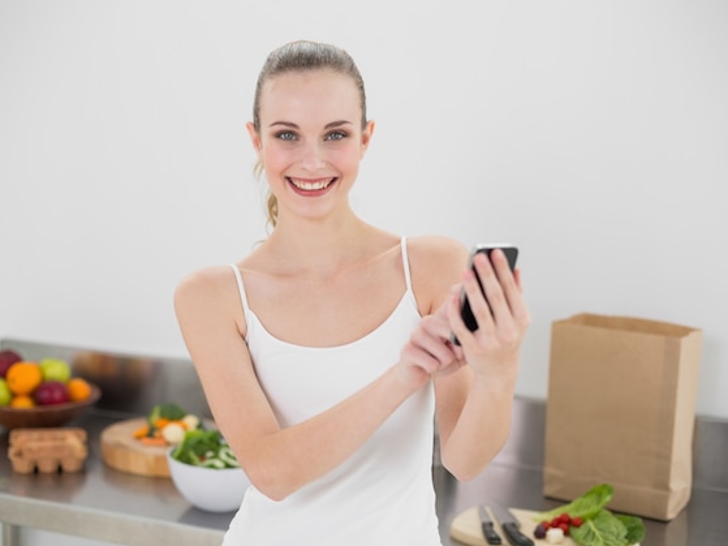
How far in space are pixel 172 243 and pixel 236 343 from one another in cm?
100

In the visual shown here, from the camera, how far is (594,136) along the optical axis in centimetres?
180

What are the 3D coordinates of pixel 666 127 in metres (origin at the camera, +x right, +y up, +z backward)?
(0.57, 0.27, -1.76)

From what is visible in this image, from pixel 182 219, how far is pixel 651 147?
41.5 inches

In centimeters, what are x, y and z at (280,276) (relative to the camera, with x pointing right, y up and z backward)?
(-12, -1, -132)

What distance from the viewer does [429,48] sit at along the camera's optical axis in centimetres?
191

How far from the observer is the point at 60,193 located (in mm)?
2297

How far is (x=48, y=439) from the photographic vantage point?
191 cm

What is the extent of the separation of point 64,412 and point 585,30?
1.36 meters

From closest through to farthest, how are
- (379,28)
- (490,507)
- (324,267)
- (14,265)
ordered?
(324,267), (490,507), (379,28), (14,265)

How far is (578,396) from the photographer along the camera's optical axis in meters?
1.69

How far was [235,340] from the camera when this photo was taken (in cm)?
124

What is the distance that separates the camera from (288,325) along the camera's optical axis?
127 centimetres

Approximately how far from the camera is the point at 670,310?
1.78 meters

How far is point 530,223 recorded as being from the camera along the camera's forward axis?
1.86 metres

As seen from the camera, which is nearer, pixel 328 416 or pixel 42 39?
pixel 328 416

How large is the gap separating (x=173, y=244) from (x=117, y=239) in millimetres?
157

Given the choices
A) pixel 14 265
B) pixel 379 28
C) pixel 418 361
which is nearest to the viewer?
pixel 418 361

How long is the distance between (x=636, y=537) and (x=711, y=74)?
0.84m

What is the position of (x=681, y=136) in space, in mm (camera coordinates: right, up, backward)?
(593, 255, -1747)

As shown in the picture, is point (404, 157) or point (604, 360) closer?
point (604, 360)

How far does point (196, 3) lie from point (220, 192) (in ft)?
1.41
